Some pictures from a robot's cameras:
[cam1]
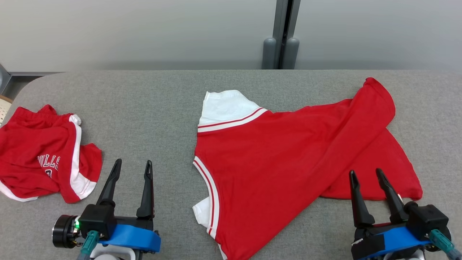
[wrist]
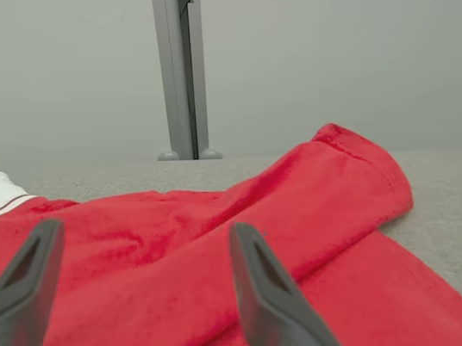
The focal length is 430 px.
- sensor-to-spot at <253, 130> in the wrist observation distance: 69.3 centimetres
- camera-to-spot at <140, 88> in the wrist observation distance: 66.1 centimetres
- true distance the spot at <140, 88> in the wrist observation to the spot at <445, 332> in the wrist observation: 56.0 centimetres
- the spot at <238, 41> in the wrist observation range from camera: 62.9 centimetres
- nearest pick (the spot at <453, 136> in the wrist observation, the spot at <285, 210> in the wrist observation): The spot at <285, 210> in the wrist observation
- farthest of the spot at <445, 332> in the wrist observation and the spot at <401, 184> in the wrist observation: The spot at <401, 184> in the wrist observation
